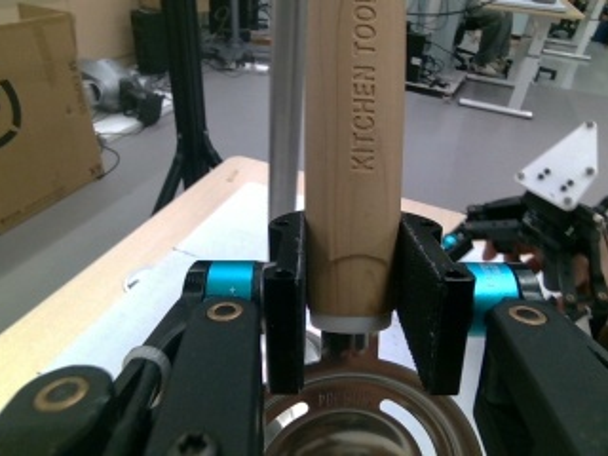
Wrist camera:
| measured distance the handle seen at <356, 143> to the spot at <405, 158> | 2.25 meters |
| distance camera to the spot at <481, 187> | 2.04 meters |
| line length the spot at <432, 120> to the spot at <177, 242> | 2.49 meters |
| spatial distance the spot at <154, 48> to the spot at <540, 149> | 2.61 meters |
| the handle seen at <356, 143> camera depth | 0.09 meters |
